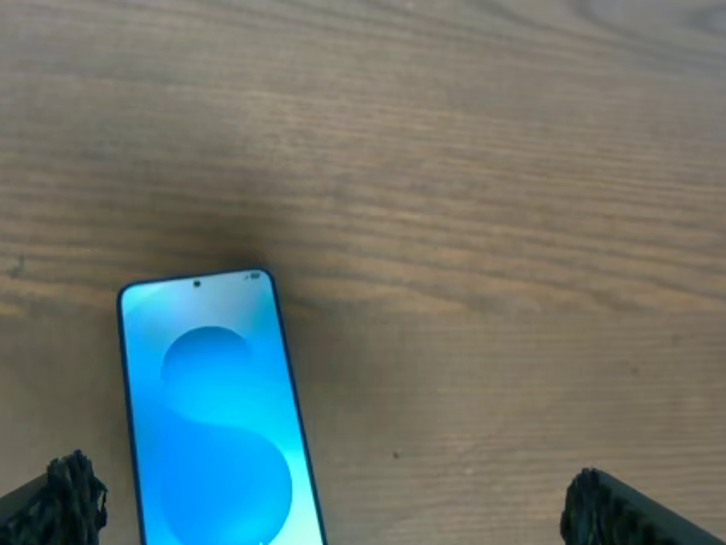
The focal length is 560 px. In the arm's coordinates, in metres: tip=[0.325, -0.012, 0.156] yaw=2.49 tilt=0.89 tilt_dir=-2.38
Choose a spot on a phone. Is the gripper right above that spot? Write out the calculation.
Phone: at (231, 525)
Spot straight below the gripper: (259, 528)
Offset right in the image ≈ -0.011 m
Offset up in the image ≈ 0.001 m
Image right, in the arm's axes = (cos(yaw), sin(yaw)) = (cos(2.49), sin(2.49)) = (-0.795, 0.606)
Image up, in the arm's axes = (-sin(yaw), cos(yaw)) = (-0.606, -0.795)
Move = offset right × image right + offset up × image up = -0.011 × (-0.795, 0.606) + 0.001 × (-0.606, -0.795) = (0.008, -0.007) m
Target = tip + move = (0.325, -0.012) + (0.008, -0.007) = (0.333, -0.019) m
Distance to move = √(0.008² + (-0.007)²) = 0.011 m
Lined up (within 0.02 m)? 0.011 < 0.02, so yes
